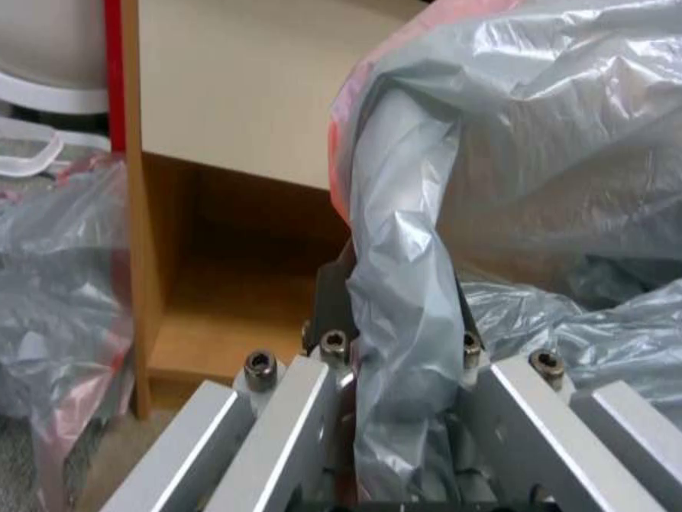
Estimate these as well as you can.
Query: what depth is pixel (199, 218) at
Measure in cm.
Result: Approx. 66 cm
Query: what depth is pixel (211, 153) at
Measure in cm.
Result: Approx. 35 cm
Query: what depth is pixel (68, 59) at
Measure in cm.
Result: Approx. 78 cm
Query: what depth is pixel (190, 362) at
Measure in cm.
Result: Approx. 45 cm
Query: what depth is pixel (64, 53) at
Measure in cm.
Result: Approx. 77 cm
